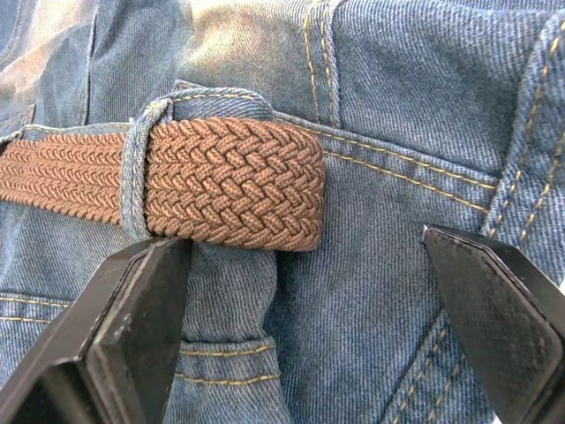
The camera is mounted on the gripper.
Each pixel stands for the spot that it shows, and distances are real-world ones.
Distance, the spot at pixel (505, 43) to the spot at pixel (259, 128)?
Answer: approx 6.1 cm
Range to the spot at pixel (505, 43)?
Answer: Looks like 8.0 cm.
How far does the spot at pixel (259, 128) lie from the point of view of this shot?
Answer: It's roughly 8.4 cm from the lens.
Estimate depth: the spot at pixel (381, 159).
Answer: Roughly 10.2 cm from the viewpoint.
In this image, is the spot at pixel (403, 179) over 20 cm away from the camera?
Answer: no
Say which is nearer to the lens: the spot at pixel (289, 64) or the spot at pixel (41, 64).
Answer: The spot at pixel (289, 64) is nearer.
Can you estimate how far the spot at pixel (381, 159) is from the spot at pixel (8, 92)?
Answer: 23.1 cm or so.
What depth does the camera see the spot at pixel (8, 92) at?
Answer: Somewhere near 20.9 cm.
